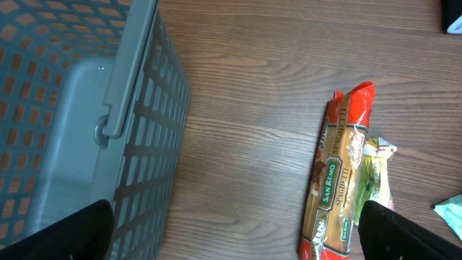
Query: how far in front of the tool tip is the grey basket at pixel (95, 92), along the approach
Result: 35.8 cm
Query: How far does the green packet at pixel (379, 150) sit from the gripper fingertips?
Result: 33.1 cm
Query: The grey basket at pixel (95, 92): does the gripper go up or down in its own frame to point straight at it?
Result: down
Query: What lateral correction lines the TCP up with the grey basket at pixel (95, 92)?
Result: 26.1 cm to the left
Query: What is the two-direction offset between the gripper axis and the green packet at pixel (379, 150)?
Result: 21.7 cm to the right, 10.6 cm down
